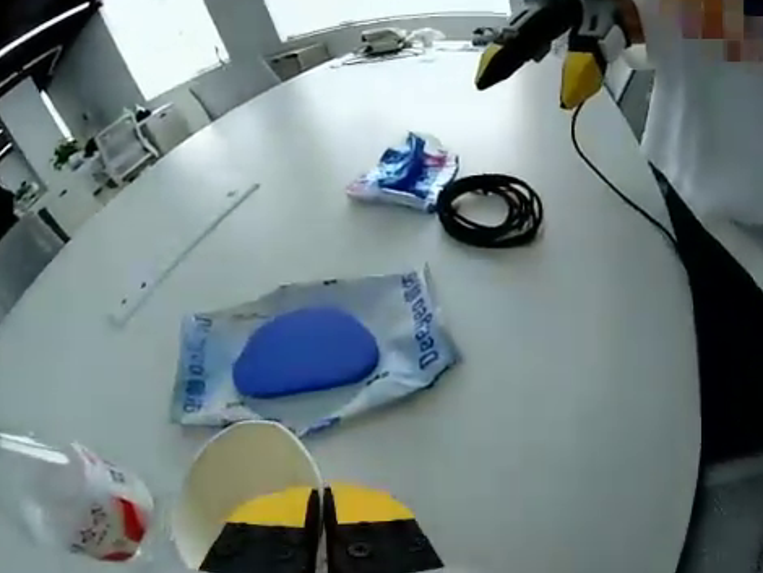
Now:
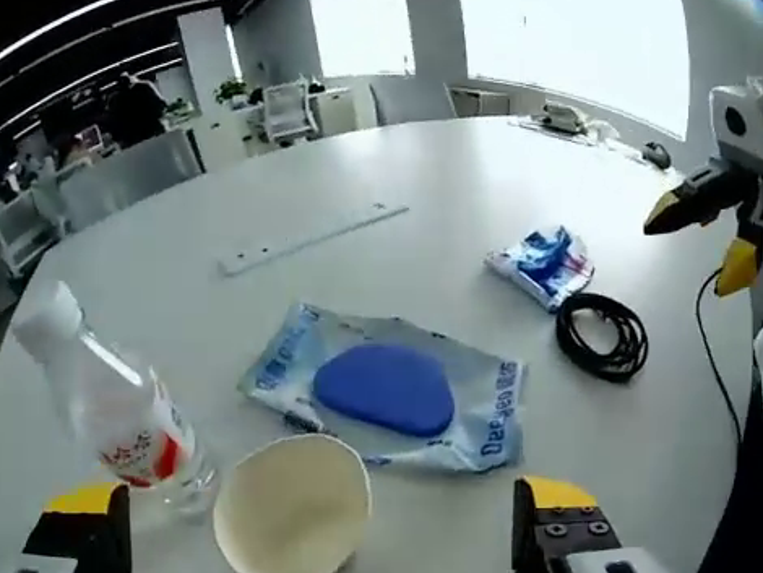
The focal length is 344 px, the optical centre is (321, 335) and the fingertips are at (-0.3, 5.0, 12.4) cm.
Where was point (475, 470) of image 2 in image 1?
[423, 386]
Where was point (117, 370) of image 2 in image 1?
[43, 459]
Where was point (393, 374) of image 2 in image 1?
[304, 337]
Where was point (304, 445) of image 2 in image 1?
[227, 444]
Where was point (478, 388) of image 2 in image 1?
[389, 310]
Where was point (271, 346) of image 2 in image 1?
[181, 368]
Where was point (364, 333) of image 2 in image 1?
[259, 314]
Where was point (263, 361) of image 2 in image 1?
[181, 385]
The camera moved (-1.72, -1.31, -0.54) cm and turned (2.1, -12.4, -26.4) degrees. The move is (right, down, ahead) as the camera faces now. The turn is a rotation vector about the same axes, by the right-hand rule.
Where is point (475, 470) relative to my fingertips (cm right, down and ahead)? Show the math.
Same point in image 1: (423, 386)
Lens distortion: too large to triangulate
Depth by eye ~ 19.4 cm
Right of the camera ~ 10.0 cm
Down from the camera ~ 8.7 cm
From the fingertips = (right, down, depth) - fingertips = (10.0, 8.7, 19.4) - (-0.3, 5.0, 12.4) = (10.3, 3.7, 7.0) cm
Between the fingers? no
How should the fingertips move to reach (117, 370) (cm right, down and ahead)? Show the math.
Same point in image 1: (43, 459)
Lens distortion: too large to triangulate
Depth by eye ~ 13.7 cm
Right of the camera ~ -9.3 cm
Down from the camera ~ 1.6 cm
From the fingertips = (right, down, depth) - fingertips = (-9.3, 1.6, 13.7) - (-0.3, 5.0, 12.4) = (-9.0, -3.4, 1.3) cm
Between the fingers? no
